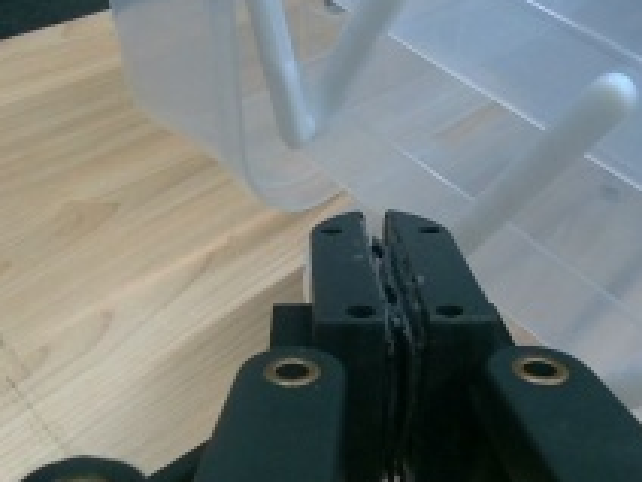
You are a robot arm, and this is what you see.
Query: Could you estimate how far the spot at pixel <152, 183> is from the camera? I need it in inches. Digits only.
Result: 15.3
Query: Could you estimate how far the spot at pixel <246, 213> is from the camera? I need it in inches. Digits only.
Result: 15.0
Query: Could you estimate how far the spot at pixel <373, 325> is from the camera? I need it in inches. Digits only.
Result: 3.3
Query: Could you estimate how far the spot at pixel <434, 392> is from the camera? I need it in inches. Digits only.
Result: 3.4
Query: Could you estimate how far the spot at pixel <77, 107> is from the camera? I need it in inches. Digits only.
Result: 16.8
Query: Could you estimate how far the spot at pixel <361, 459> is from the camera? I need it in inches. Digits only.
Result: 3.4
